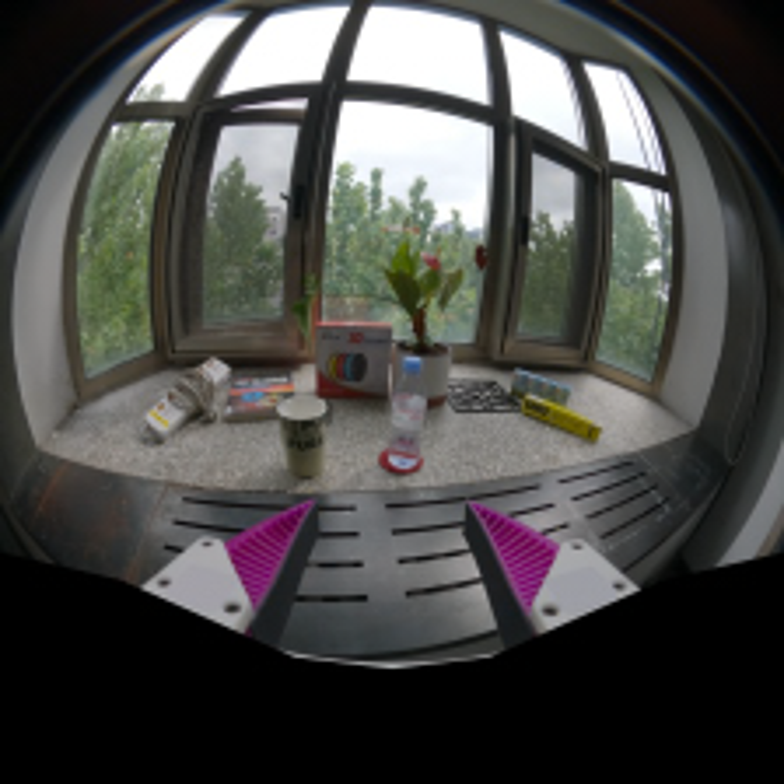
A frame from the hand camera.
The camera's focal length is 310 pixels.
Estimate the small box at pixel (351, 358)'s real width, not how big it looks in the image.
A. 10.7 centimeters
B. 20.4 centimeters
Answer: B
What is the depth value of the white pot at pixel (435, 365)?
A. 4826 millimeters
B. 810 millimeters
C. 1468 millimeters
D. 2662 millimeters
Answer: B
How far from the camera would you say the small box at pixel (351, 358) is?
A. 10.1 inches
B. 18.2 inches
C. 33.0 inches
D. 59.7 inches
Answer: C
